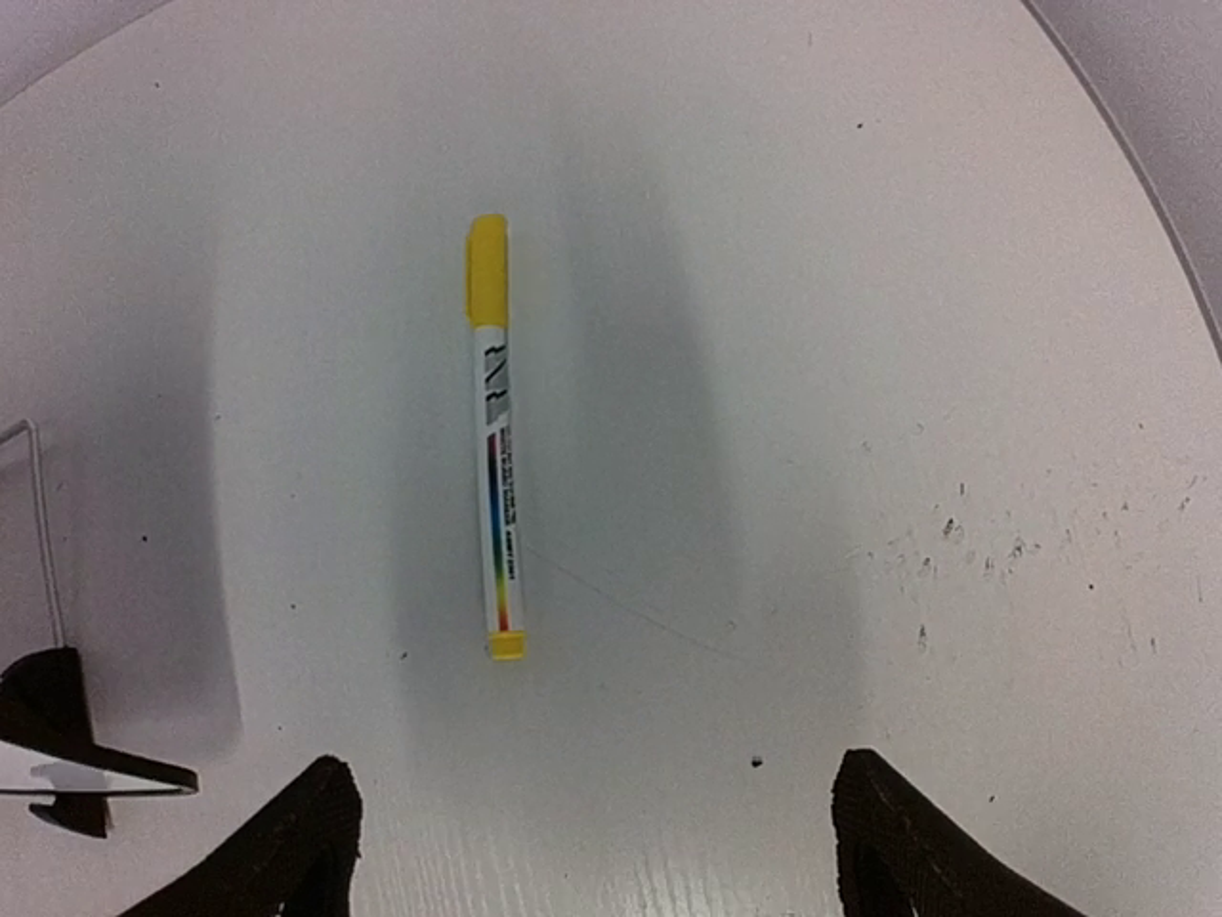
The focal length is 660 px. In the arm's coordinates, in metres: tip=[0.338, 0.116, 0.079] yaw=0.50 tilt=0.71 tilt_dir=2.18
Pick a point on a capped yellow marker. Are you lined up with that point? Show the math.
Capped yellow marker: pixel (493, 436)
Spot straight below the gripper: (634, 712)
Error right in the picture ≈ -0.041 m
Error up in the picture ≈ 0.082 m
Picture right, in the arm's axes = (cos(yaw), sin(yaw)) = (cos(0.50), sin(0.50)) = (0.878, 0.479)
Picture up, in the arm's axes = (-sin(yaw), cos(yaw)) = (-0.479, 0.878)
Move = error right * picture right + error up * picture up = -0.041 * (0.878, 0.479) + 0.082 * (-0.479, 0.878) = (-0.075, 0.052) m
Target = tip + move = (0.338, 0.116) + (-0.075, 0.052) = (0.263, 0.168) m
Distance to move = sqrt((-0.075)^2 + 0.052^2) = 0.091 m
Lined up (within 0.02 m)? 0.091 >= 0.02, so no
